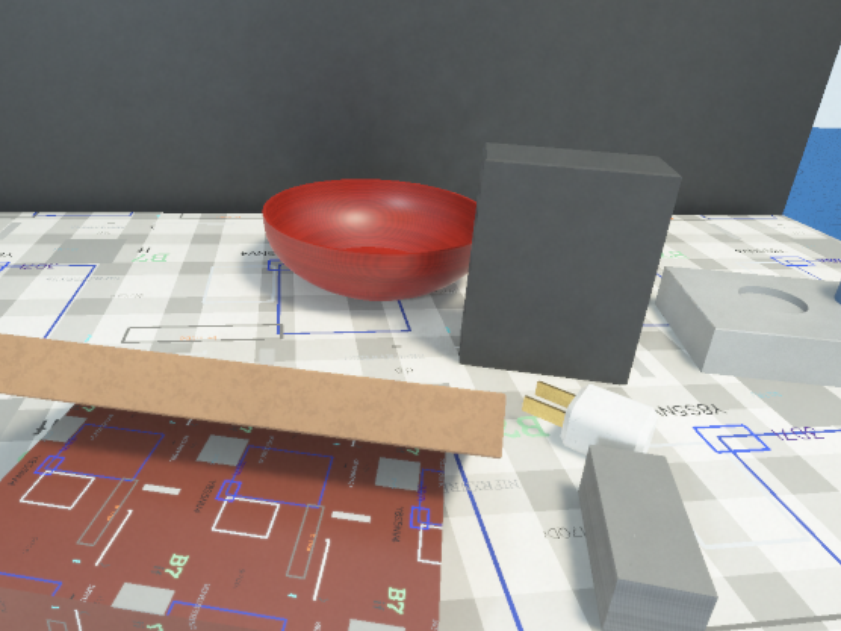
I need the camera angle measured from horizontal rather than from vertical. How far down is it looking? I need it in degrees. 28
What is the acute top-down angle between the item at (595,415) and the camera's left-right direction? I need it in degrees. 32
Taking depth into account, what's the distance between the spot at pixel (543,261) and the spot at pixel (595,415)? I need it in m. 0.064
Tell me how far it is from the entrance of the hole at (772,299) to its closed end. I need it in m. 0.004
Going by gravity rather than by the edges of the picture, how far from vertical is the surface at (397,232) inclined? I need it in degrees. 51
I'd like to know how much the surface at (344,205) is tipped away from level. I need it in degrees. 66
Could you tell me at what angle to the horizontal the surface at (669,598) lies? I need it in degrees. 90
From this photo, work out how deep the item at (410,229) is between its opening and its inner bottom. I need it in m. 0.036
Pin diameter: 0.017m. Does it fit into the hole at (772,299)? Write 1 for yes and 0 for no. 1
